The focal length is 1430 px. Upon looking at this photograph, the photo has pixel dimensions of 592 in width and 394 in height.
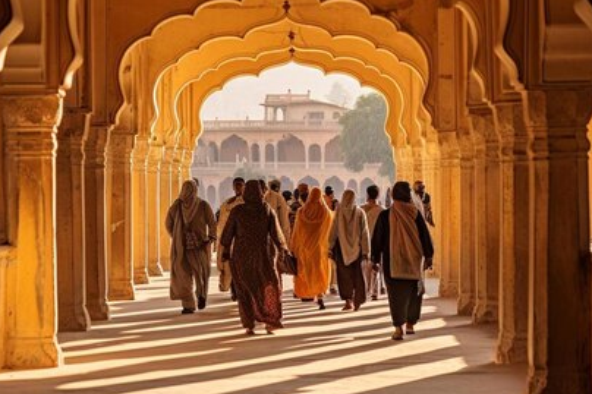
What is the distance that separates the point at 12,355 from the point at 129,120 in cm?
916

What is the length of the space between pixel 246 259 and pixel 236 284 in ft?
1.01

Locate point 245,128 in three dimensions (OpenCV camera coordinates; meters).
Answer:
(-2.74, -3.74, 77.56)

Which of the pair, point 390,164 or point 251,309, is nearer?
point 251,309

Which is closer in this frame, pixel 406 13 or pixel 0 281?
pixel 0 281

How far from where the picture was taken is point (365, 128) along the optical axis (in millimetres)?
76747

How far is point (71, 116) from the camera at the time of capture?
13.6 m

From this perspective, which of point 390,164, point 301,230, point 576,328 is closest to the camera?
point 576,328

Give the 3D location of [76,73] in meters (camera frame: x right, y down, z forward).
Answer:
(-2.07, -1.16, 13.48)

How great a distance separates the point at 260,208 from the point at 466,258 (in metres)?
2.97

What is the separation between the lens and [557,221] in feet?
29.7

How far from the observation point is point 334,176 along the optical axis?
78830 mm

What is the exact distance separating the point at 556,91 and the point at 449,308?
8.48 meters

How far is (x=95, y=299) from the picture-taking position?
15637 millimetres

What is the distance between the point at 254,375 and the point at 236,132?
66792 millimetres

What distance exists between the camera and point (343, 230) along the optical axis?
53.1 feet

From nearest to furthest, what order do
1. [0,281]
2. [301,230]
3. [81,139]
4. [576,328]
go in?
[576,328]
[0,281]
[81,139]
[301,230]

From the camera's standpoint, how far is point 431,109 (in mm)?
17442

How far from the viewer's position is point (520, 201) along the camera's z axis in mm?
10801

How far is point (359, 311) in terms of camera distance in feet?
57.3

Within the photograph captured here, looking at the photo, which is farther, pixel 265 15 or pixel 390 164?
pixel 390 164

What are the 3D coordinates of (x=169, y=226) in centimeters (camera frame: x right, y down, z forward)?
(-148, 34, 1674)

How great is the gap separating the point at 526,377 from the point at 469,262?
5.87 meters
